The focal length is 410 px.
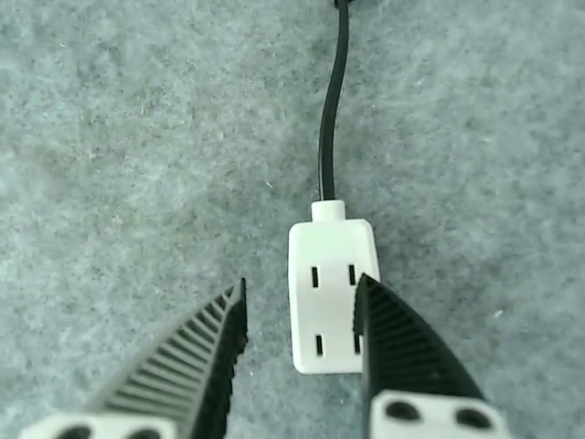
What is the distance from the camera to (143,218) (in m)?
0.15

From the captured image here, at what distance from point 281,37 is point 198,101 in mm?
36

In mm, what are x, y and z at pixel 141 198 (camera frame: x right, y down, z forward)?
(-52, -6, 150)

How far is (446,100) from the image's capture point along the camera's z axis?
13.8cm

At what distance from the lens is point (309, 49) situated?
0.14m

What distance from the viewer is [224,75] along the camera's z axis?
5.74 inches

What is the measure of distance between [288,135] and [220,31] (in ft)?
0.15

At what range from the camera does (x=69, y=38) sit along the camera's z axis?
0.15 m

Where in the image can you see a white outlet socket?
(331,293)

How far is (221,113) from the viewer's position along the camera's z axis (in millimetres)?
147

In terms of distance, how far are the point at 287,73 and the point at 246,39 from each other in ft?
0.06

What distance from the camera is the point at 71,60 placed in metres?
0.15

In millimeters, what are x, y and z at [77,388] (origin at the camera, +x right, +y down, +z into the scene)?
(-78, 65, 157)

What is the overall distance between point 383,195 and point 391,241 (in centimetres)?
1.6

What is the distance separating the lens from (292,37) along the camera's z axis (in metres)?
0.14
